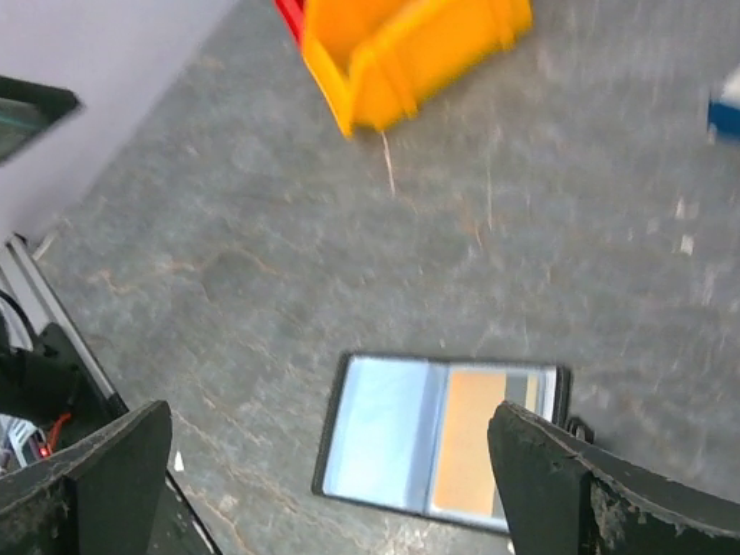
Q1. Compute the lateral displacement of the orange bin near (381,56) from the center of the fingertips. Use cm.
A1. Maybe 4.0 centimetres right.

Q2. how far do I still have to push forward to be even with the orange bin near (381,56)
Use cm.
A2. 34.2 centimetres along the approach axis.

